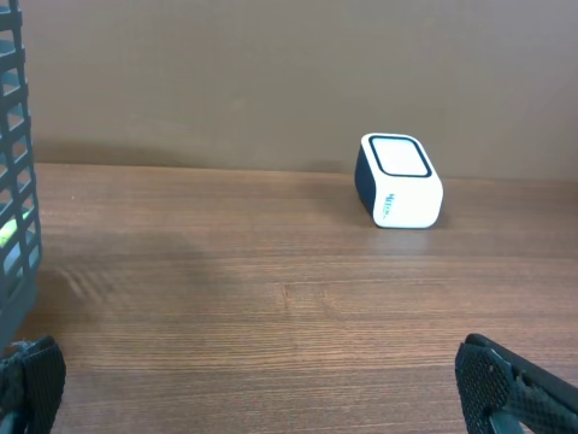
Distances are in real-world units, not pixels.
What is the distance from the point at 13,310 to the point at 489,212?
1.945ft

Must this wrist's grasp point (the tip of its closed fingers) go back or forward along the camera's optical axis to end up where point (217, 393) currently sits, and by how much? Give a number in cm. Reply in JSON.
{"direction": "forward", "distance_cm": 18.3}

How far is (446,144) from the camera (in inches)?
26.21

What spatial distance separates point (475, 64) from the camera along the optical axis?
600 mm

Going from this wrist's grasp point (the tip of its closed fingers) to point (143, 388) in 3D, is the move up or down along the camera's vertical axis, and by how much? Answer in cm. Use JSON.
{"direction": "down", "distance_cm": 8.9}

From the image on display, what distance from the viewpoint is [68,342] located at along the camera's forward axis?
0.298 m

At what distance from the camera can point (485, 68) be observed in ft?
1.984

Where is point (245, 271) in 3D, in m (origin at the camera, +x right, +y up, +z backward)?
(-0.046, -0.057, -0.403)

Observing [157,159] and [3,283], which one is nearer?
[3,283]

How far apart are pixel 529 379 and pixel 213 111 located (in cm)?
56.4

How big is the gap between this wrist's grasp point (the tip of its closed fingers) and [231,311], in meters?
0.265

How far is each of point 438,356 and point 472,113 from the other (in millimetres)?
450

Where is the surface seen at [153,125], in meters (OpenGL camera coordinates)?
(-0.206, 0.138, -0.581)

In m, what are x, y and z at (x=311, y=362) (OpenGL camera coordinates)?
(0.017, -0.116, -0.313)

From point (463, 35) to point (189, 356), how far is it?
565 mm

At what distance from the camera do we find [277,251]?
440 millimetres

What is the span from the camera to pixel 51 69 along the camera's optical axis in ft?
1.697

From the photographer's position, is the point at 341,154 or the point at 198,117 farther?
the point at 341,154

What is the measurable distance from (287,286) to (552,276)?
1.016 feet

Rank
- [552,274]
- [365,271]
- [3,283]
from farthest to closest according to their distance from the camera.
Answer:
[552,274] → [365,271] → [3,283]

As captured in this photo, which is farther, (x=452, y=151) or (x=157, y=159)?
(x=452, y=151)

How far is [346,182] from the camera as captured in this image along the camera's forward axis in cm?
62.7

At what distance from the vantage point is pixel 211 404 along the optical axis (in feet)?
0.885

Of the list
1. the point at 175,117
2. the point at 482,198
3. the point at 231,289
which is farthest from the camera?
the point at 482,198

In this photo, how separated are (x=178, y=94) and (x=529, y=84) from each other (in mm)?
540

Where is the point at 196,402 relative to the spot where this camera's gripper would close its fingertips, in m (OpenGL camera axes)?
(-0.058, -0.096, -0.175)

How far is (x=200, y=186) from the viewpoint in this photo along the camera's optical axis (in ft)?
1.842
